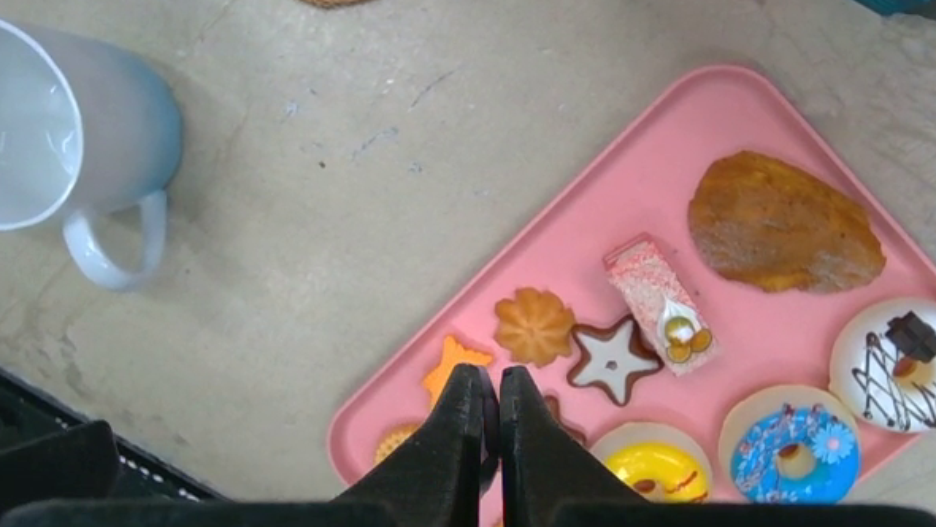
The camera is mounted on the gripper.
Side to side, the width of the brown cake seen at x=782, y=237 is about 2 inches.
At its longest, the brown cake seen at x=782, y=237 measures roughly 4 inches.
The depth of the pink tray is 13 inches.
